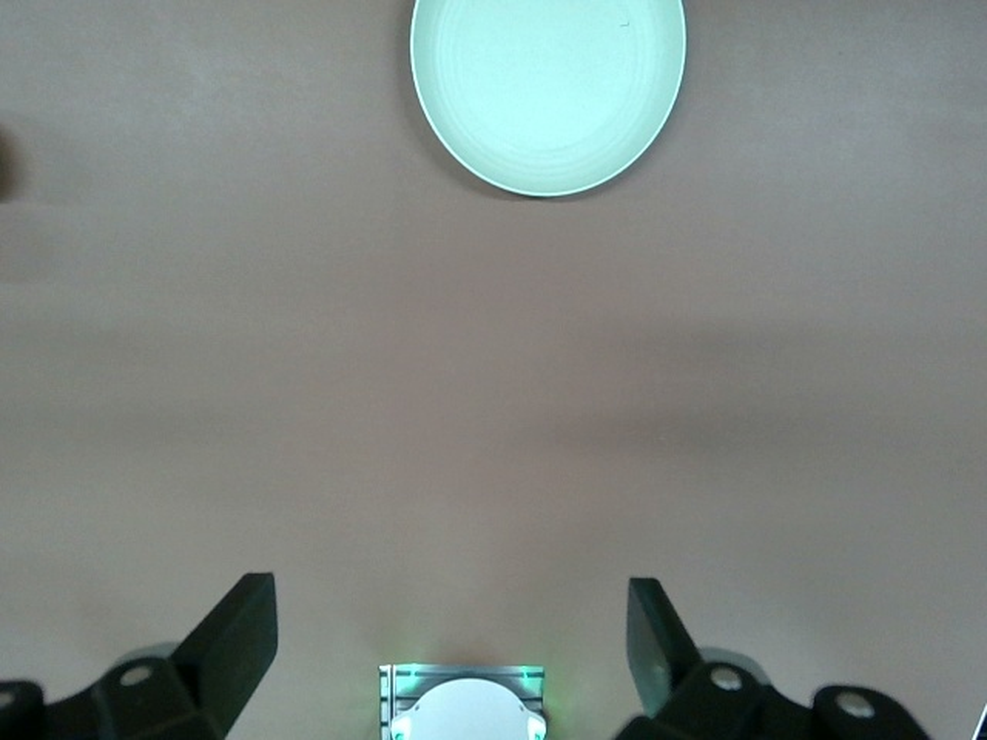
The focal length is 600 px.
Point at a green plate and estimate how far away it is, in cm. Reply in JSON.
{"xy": [546, 93], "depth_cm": 51.5}
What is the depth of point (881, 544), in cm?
67.0
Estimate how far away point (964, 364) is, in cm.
60.8
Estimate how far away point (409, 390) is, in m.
0.595
